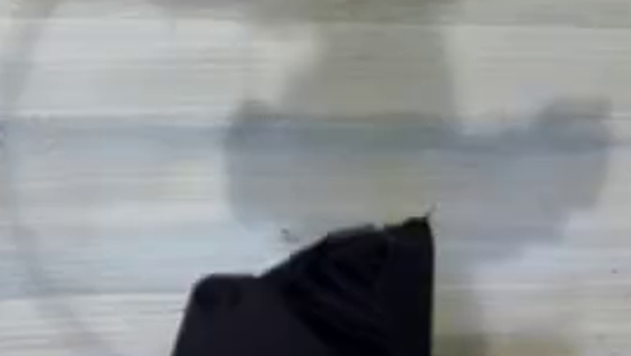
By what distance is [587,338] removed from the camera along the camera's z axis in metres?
0.467

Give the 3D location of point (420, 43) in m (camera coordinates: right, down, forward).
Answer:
(0.054, -0.069, 0.435)

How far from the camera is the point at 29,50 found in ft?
1.405

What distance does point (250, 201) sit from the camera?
446 millimetres

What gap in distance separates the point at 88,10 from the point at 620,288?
31.3 cm

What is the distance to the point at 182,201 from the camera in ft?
1.458

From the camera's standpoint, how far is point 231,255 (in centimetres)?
44.9

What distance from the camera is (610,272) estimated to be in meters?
0.461

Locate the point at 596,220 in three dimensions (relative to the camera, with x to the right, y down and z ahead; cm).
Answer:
(15.5, 2.3, 45.5)

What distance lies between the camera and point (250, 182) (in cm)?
44.4

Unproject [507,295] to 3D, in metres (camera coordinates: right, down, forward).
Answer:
(0.106, 0.065, 0.461)

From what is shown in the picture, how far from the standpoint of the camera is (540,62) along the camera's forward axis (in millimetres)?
439

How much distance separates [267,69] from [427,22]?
8.4cm

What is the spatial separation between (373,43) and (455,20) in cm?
4.4

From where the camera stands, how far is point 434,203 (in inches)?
17.72

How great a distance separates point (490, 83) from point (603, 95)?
63 millimetres

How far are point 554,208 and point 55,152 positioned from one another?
256mm

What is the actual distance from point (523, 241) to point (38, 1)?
270mm
